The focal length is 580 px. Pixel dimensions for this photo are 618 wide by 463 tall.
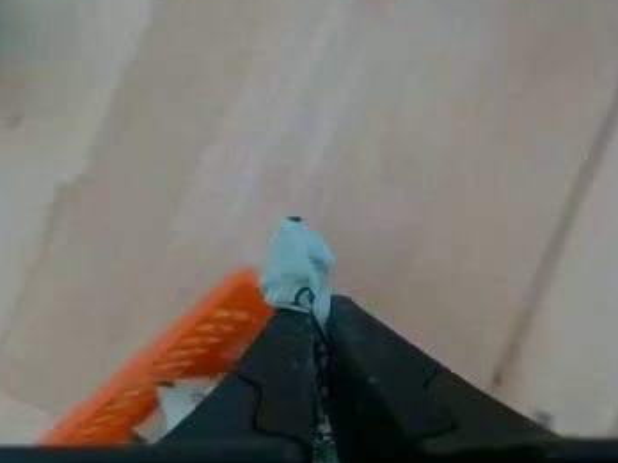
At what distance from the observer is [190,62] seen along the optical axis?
231 mm

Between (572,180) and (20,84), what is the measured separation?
0.227 metres

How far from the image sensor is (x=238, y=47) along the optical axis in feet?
0.758

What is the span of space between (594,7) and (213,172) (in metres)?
0.161

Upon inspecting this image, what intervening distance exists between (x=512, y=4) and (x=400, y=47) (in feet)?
0.151

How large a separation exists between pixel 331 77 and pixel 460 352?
0.119 m

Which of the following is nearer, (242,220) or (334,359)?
(334,359)

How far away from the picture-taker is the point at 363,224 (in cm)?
22.9

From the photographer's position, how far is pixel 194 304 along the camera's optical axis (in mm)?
229

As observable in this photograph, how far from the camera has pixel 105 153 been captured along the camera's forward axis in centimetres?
23.1

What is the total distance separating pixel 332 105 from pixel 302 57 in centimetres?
2.3

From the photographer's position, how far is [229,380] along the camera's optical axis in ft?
0.236

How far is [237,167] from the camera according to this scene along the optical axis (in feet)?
0.755

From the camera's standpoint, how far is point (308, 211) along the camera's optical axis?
0.229 metres

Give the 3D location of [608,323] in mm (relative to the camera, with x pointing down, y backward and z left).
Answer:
(34, -227, -112)

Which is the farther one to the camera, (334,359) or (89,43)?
(89,43)

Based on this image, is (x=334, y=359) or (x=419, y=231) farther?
(x=419, y=231)

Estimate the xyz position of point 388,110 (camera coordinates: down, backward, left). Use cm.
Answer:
(-4.8, -23.0, -3.1)

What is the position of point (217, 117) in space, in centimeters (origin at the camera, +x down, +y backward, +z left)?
(-4.6, -23.0, 3.7)

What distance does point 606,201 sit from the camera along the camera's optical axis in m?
0.228

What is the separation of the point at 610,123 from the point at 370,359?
0.192m
